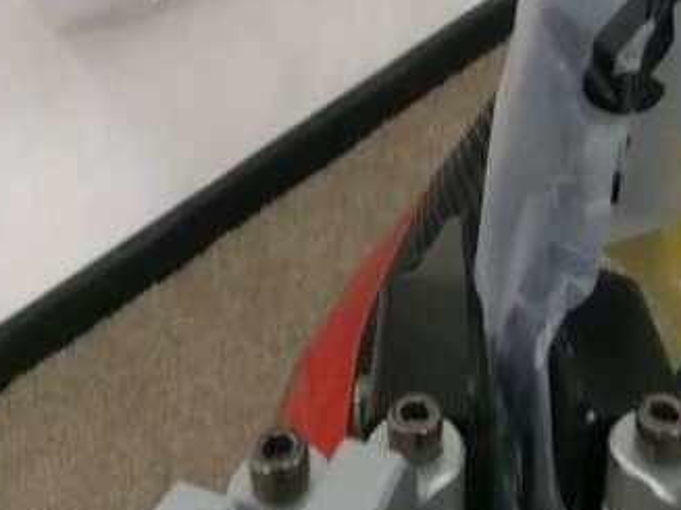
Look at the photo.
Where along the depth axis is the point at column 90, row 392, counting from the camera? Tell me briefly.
It's roughly 0.579 meters from the lens.
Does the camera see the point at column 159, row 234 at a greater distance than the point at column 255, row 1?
Yes.
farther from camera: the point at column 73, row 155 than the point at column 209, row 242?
No.
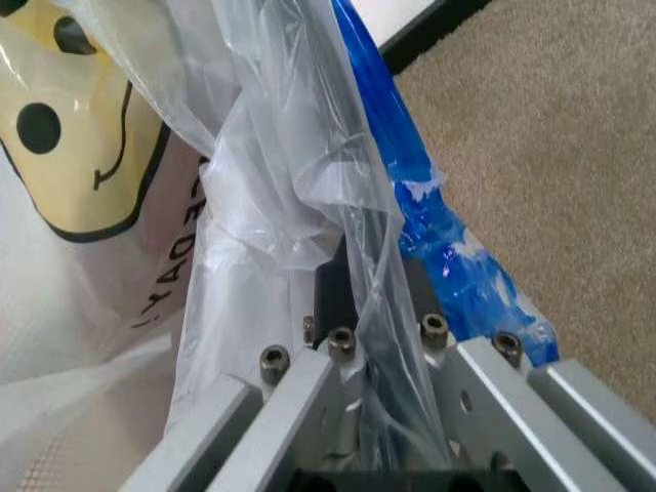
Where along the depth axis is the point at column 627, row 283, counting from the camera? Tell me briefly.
It's roughly 0.319 meters from the lens.
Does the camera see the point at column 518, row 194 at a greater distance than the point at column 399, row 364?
Yes.
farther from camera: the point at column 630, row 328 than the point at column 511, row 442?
Yes.
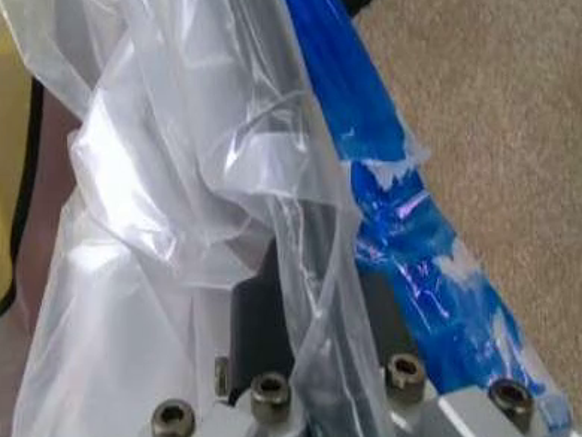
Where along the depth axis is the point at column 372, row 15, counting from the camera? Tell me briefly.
It's roughly 0.545 meters from the lens.
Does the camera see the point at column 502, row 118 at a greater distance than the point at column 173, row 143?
Yes.
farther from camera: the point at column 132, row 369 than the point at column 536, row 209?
No.
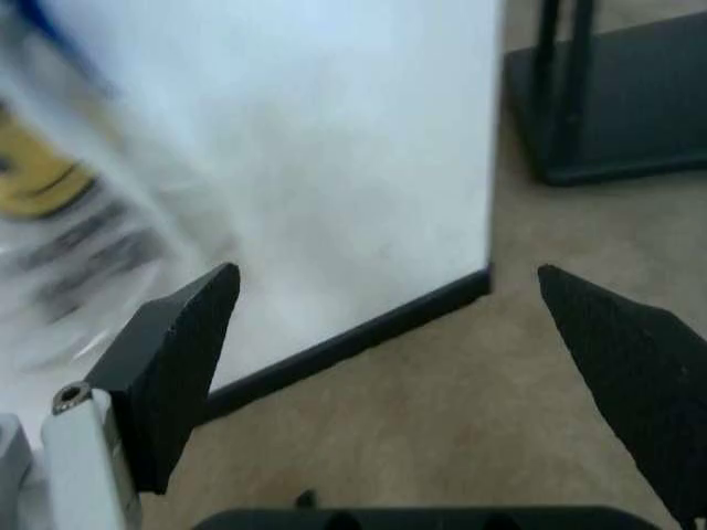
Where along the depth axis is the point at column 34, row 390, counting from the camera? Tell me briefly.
It's roughly 0.504 meters from the lens.
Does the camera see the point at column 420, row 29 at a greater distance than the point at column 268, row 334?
No.
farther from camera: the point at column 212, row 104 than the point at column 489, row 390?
No.
